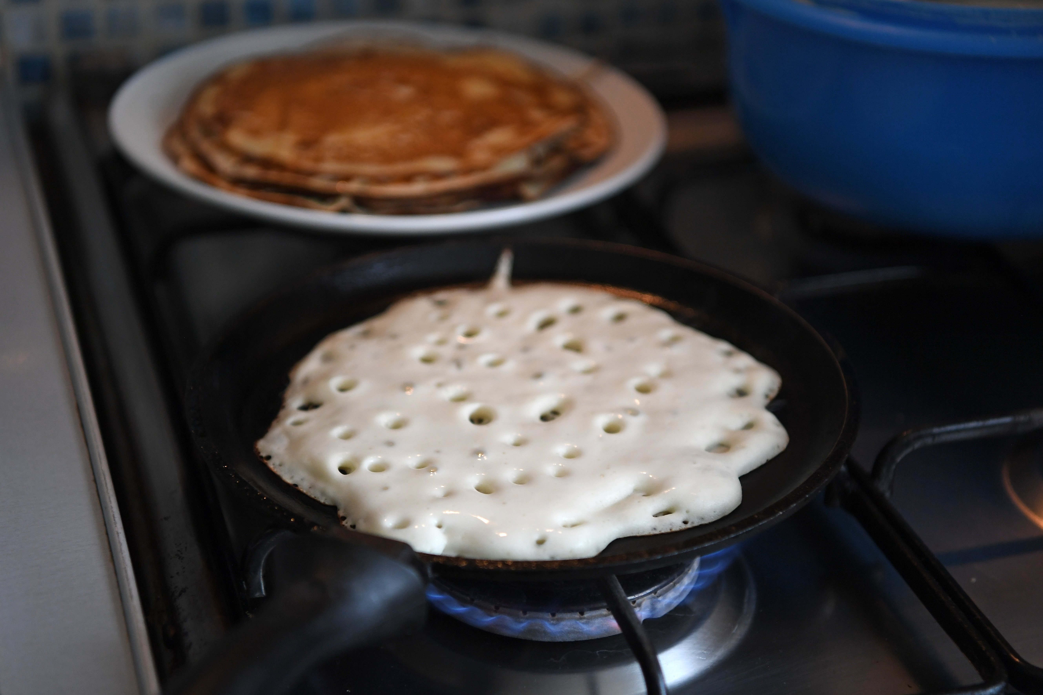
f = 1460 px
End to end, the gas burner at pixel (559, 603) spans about 3.3 in.
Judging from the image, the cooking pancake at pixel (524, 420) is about 7.0 in long.
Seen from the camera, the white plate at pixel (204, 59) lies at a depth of 29.9 in.
